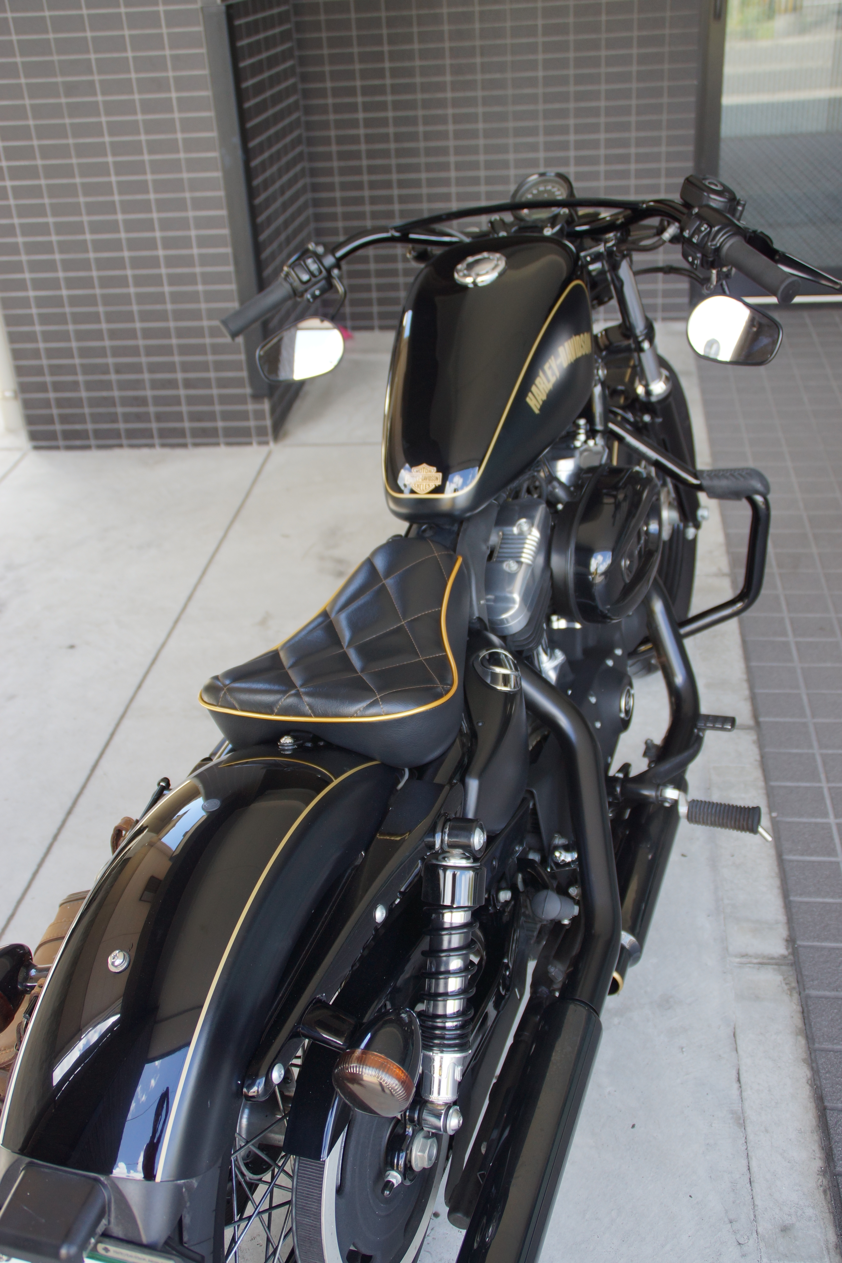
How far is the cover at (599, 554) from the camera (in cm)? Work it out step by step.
Edge pixels: (605, 466), (605, 623)
Physical span: about 20.8 cm
Span in pixels = 623 - 466 = 157 px
Focal length: about 1260 px
Depth = focal length * physical span / span in pixels = 1260 * 20.8 / 157 = 166.9 cm
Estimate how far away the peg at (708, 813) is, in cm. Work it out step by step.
Edge pixels: (658, 799), (761, 823)
Physical span: about 14.2 cm
Span in pixels = sqrt((761 - 658)^2 + (823 - 799)^2) = 106 px
Depth = focal length * physical span / span in pixels = 1260 * 14.2 / 106 = 168.8 cm
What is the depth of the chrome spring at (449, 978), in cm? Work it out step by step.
Edge pixels: (456, 819), (447, 1104)
Physical span: about 28.4 cm
Span in pixels = sqrt((456 - 447)^2 + (1104 - 819)^2) = 285 px
Depth = focal length * physical span / span in pixels = 1260 * 28.4 / 285 = 125.6 cm
